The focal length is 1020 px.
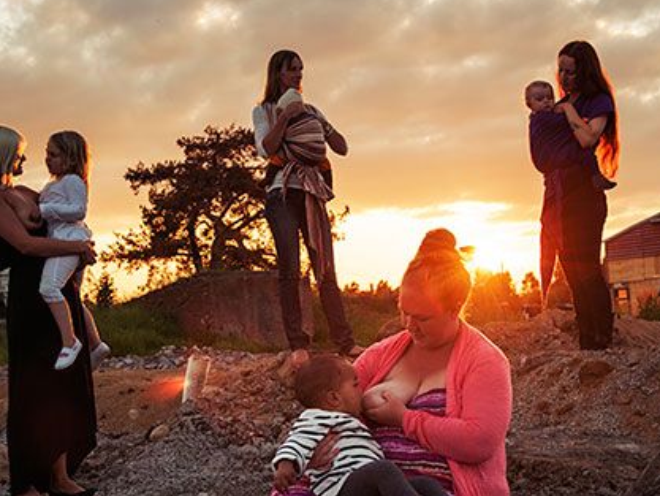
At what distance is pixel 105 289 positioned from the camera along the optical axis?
22.8 m

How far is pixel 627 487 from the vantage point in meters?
5.60

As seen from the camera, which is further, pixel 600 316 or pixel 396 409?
pixel 600 316

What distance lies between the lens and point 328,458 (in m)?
2.78

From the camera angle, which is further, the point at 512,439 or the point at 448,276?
the point at 512,439

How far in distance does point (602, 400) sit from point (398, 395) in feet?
18.6

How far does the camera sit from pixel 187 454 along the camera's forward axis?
23.9 ft

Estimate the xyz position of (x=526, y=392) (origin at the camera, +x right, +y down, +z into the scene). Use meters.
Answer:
(1.69, 1.24, 8.84)

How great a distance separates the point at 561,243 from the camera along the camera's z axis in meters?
7.58

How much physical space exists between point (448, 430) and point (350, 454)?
0.27 m

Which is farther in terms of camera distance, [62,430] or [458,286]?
[62,430]

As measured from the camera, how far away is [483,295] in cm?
1863

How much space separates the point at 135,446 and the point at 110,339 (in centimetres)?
939

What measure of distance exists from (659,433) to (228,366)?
4128mm

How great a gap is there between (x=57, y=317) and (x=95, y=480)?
6.38ft

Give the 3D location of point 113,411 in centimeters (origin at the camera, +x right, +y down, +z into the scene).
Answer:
(-200, 150, 948)

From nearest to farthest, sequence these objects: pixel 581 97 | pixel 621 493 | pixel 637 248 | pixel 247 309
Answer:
pixel 621 493 → pixel 581 97 → pixel 247 309 → pixel 637 248

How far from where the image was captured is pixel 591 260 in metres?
7.55

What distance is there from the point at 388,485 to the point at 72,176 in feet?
11.4

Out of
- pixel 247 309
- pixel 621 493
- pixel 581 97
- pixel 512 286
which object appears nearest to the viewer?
pixel 621 493

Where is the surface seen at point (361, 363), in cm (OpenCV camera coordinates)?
(10, 35, 311)

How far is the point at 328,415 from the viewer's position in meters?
2.80

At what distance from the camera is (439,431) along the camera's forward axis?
277 cm
